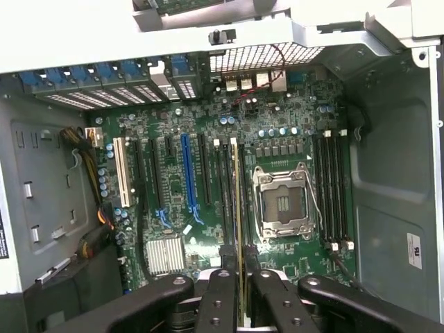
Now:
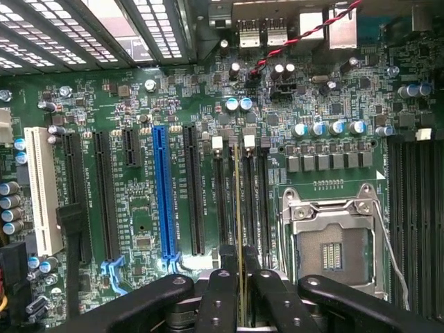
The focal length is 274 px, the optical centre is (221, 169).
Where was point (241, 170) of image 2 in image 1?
[230, 157]
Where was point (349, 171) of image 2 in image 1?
[291, 155]
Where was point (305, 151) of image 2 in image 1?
[265, 145]
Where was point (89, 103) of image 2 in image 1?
[144, 122]
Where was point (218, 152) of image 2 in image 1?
[217, 147]
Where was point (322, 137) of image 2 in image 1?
[274, 137]
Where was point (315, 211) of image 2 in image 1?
[272, 178]
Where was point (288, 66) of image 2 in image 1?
[253, 99]
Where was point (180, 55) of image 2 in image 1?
[195, 96]
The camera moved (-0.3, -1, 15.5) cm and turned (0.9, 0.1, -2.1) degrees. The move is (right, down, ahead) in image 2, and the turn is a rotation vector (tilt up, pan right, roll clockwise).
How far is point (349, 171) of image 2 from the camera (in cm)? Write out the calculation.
Match in image 1: (291, 155)
Lens distortion: small
Without the rotation = (291, 155) rotated by (-0.9, -0.1, 2.1) degrees = (291, 162)
Shift in x = 291 − 349 = -58 px
Pixels from centre = 291 − 221 = 70 px
Depth = (focal length × move right − pixels from centre × move ahead) / shift = (274 × (-0.3) − 70 × 15.5) / (-58) = (-82.2 − 1085) / (-58) = -1167.2 / (-58) = 20.1 cm
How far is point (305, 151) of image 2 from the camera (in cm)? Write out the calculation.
Match in image 1: (265, 145)
Lens distortion: small
Without the rotation = (265, 145) rotated by (-0.9, -0.1, 2.1) degrees = (265, 151)
Shift in x = 265 − 305 = -40 px
Pixels from centre = 265 − 221 = 44 px
Depth = (focal length × move right − pixels from centre × move ahead) / shift = (274 × (-0.3) − 44 × 15.5) / (-40) = (-82.2 − 682) / (-40) = -764.2 / (-40) = 19.1 cm
